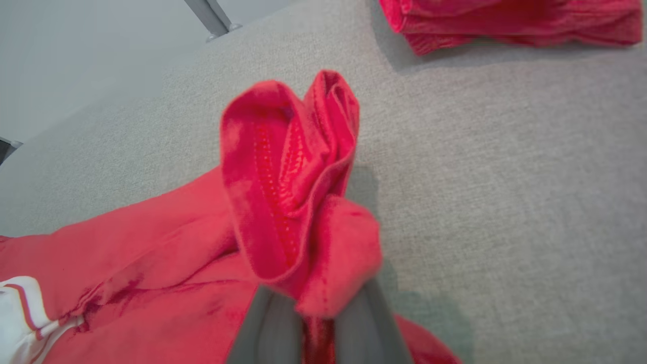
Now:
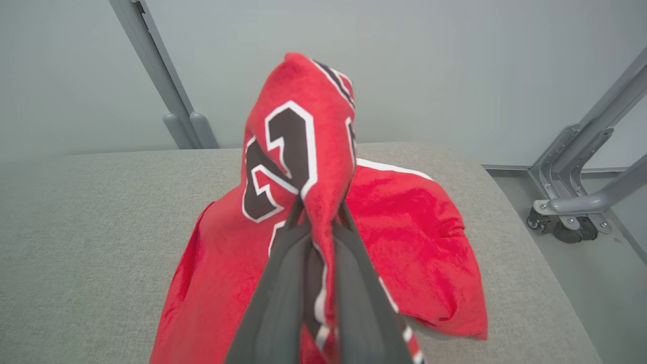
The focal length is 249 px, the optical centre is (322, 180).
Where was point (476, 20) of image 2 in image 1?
out of view
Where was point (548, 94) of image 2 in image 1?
out of view
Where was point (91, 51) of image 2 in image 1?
out of view
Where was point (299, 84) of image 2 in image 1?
moved
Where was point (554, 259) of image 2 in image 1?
out of view
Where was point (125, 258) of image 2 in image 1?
[202, 103]
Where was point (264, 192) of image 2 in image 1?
moved
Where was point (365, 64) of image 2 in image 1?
out of view
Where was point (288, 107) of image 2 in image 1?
moved
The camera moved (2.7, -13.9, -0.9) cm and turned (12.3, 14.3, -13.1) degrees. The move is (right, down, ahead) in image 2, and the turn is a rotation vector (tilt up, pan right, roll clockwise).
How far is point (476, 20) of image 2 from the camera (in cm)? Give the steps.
In image 1: out of view, so can't triangulate
Depth by eye: about 46.5 cm
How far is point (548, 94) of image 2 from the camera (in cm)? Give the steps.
In image 1: out of view, so can't triangulate
Depth by eye: about 57.0 cm
